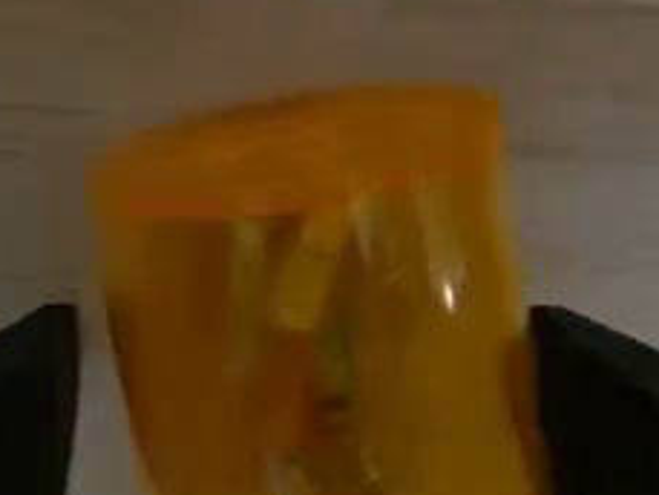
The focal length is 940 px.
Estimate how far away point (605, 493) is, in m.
0.088
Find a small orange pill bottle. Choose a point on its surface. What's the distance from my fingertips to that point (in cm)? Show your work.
Where the fingertips would meet: at (314, 353), depth: about 11.0 cm
Small orange pill bottle: at (326, 381), depth: about 8.9 cm
Forward = object depth - fingertip depth = 8.9 - 11.0 = -2.1 cm
Right of the fingertips: about -0.1 cm
Down from the fingertips: about -0.1 cm
Straight-line distance = sqrt(forward^2 + right^2 + down^2) = sqrt((-2.1)^2 + (-0.1)^2 + (-0.1)^2) = 2.1 cm
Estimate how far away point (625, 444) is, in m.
0.084
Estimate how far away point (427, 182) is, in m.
0.089
